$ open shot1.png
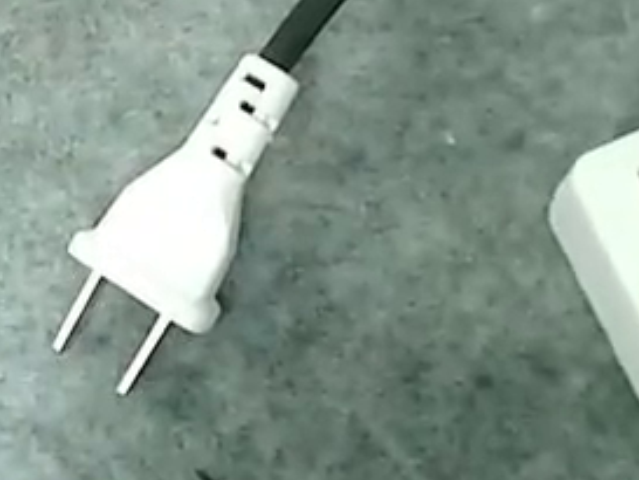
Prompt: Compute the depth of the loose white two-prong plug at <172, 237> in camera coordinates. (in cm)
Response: 13.4

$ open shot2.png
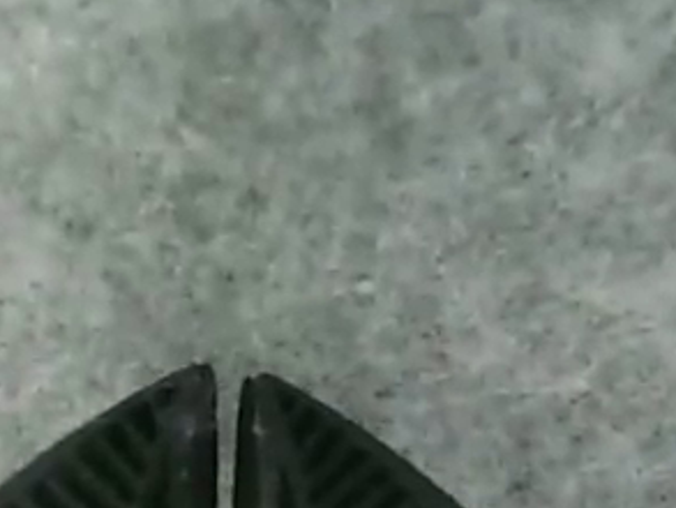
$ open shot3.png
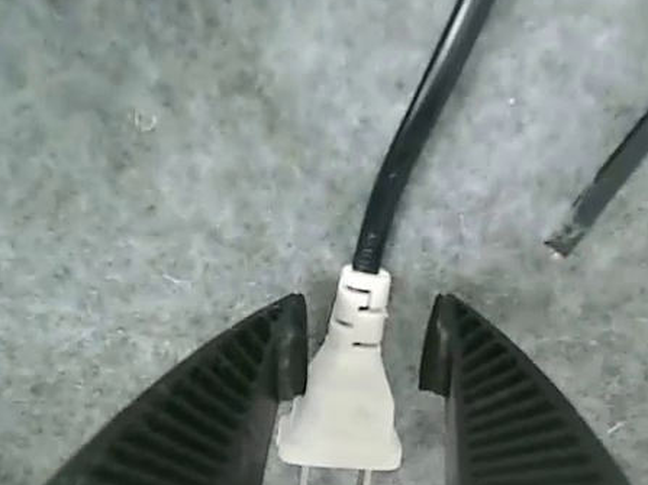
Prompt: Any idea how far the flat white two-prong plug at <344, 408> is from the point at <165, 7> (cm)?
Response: 8.1

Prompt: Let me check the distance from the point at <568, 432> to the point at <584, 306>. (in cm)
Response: 4.9

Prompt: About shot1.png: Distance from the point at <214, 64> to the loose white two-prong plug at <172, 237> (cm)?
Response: 3.1

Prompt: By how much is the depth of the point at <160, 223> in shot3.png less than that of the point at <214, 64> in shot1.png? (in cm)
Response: 2.6

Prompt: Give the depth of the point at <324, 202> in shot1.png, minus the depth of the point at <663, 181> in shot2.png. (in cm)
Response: 2.4

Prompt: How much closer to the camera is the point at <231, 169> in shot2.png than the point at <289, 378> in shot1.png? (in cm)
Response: 2.5

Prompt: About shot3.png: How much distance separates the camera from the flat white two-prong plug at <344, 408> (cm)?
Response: 13.1

